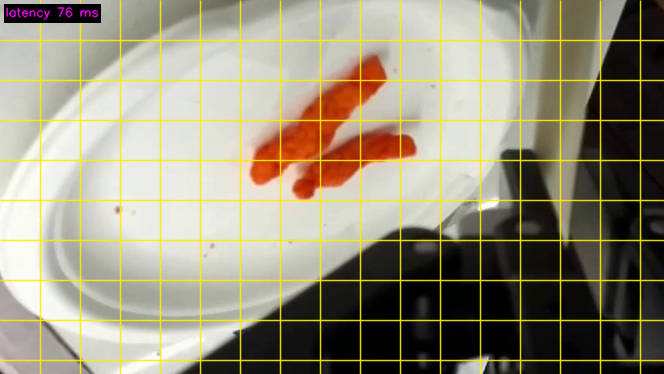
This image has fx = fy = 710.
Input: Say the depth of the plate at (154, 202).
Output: about 19.8 cm
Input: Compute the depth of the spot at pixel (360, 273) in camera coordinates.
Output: about 11.5 cm
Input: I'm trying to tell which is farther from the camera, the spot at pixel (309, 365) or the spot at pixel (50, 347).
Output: the spot at pixel (50, 347)
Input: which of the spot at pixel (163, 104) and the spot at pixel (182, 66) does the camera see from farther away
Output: the spot at pixel (163, 104)
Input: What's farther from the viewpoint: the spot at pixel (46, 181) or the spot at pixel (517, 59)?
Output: the spot at pixel (517, 59)
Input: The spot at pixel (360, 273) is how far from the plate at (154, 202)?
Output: about 9.8 cm
